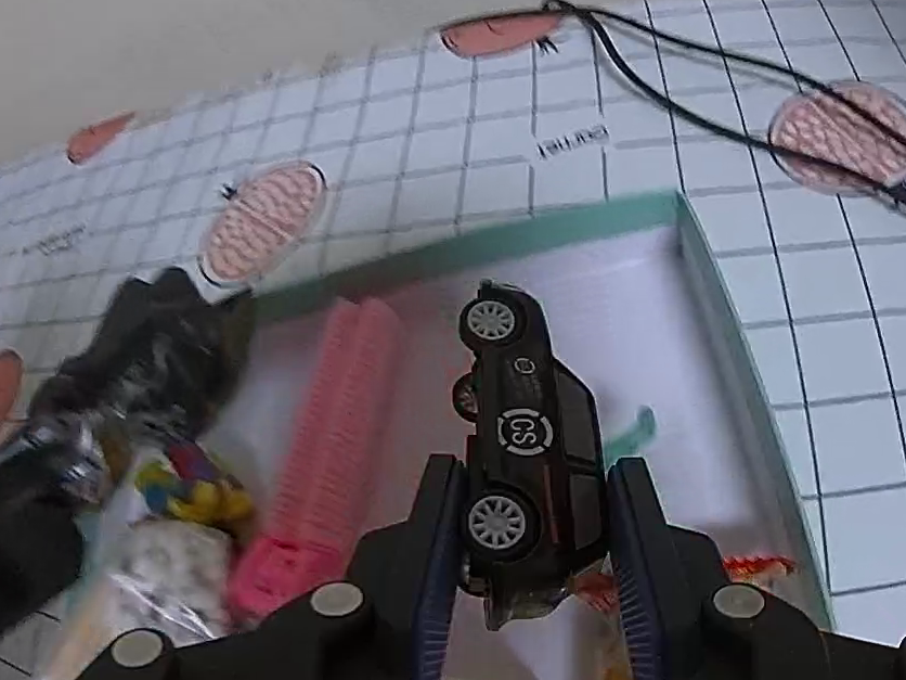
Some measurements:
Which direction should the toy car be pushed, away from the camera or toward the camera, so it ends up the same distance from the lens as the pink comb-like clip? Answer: away from the camera
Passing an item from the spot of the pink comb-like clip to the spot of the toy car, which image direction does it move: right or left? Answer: right
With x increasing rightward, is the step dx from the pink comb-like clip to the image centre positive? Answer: yes
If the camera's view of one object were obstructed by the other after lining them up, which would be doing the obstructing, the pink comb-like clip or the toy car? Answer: the toy car
